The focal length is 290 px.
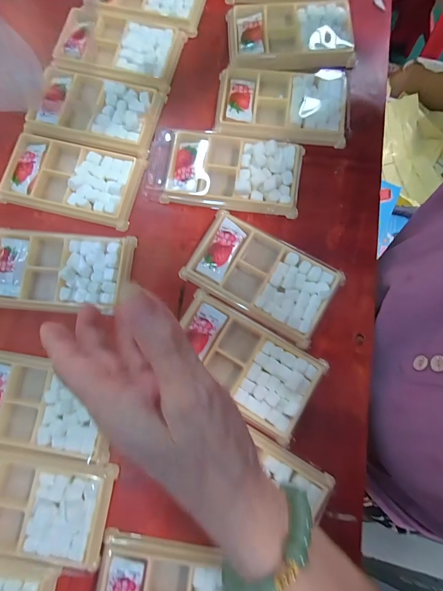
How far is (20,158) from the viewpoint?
299 millimetres

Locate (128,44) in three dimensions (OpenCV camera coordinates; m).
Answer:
(-0.102, -0.275, 0.322)

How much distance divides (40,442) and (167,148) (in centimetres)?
30.2

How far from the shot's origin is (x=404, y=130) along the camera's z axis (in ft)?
2.931

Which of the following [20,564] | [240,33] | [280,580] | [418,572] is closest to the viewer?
[280,580]

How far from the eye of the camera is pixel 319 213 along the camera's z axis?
0.954 feet

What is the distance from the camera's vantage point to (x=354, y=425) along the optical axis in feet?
0.835

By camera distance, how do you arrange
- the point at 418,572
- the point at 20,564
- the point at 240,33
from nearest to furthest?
the point at 20,564, the point at 240,33, the point at 418,572

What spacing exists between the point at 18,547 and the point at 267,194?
0.371 m

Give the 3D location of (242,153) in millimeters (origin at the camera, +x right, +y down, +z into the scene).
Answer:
(21, -142, 291)

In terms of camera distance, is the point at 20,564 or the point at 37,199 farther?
the point at 37,199

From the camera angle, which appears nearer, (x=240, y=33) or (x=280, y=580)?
(x=280, y=580)

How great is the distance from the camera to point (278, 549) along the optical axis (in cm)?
12.3

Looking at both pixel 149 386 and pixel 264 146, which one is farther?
pixel 264 146

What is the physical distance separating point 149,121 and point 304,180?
17.4 cm

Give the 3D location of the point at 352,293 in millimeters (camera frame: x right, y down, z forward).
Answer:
(124, -2, 273)

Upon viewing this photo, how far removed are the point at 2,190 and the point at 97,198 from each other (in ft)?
0.313

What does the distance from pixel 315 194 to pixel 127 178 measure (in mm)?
190

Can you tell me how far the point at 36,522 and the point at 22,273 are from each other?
0.214 m

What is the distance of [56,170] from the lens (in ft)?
0.967

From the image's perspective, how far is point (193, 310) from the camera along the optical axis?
0.871 feet

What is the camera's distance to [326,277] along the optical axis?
0.877 feet

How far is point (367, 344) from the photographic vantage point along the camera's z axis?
10.49 inches
